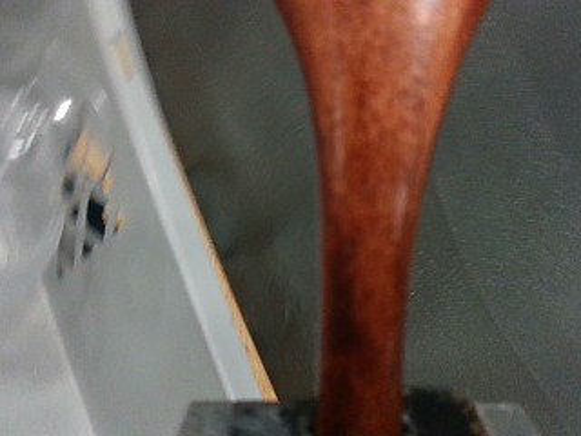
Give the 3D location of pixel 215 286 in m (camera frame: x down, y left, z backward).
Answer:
(0.028, 0.035, -0.227)

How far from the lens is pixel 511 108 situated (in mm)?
277

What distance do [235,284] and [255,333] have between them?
0.136 ft

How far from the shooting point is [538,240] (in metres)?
0.280

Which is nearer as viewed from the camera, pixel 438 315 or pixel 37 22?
pixel 37 22

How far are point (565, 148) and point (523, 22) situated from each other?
2.48 inches

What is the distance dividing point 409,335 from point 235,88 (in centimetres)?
21.4

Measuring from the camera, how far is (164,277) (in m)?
0.235

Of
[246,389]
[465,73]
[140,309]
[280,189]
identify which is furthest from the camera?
[280,189]

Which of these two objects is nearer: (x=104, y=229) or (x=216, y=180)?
(x=104, y=229)

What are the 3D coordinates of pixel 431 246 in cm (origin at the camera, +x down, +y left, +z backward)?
(1.7, -7.6, -32.0)

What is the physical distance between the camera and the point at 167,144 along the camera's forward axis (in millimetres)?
237

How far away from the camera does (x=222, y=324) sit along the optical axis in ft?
0.732

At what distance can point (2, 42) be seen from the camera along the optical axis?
0.865 feet

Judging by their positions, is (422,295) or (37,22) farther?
(422,295)

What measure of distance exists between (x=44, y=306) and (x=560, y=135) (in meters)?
0.273

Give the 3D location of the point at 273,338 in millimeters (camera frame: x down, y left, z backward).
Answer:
(92, 20, -421)

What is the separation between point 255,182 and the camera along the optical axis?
0.410 metres

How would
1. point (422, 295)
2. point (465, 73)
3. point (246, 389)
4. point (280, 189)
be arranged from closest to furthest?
1. point (246, 389)
2. point (465, 73)
3. point (422, 295)
4. point (280, 189)

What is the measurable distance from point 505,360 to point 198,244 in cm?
18.4

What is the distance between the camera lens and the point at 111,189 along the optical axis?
0.819ft

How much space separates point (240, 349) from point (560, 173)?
0.171 meters

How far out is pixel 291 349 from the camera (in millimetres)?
410
